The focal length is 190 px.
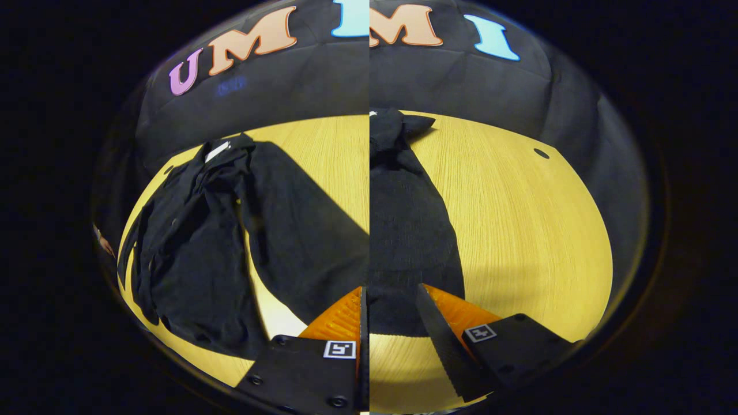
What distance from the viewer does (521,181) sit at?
0.28 meters

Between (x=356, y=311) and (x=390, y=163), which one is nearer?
(x=356, y=311)

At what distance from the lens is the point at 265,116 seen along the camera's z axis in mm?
535

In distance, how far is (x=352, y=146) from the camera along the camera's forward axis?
35.9cm

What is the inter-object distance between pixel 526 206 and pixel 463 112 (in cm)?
48.8

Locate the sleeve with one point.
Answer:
(409,230)

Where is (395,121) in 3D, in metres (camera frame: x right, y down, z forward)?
(0.065, -0.255, 0.350)

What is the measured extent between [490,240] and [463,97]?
1.954ft

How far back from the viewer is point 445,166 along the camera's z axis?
31.3 centimetres

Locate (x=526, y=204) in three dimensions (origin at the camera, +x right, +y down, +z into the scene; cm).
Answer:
(29.1, -4.3, 24.9)

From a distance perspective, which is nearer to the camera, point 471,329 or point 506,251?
point 471,329

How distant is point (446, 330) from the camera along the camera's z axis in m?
0.07

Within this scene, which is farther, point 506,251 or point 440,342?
point 506,251

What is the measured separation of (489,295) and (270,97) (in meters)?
0.85

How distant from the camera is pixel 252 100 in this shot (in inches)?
18.23

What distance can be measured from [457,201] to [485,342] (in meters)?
0.26

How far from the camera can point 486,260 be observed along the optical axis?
0.701ft

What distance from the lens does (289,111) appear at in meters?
0.53
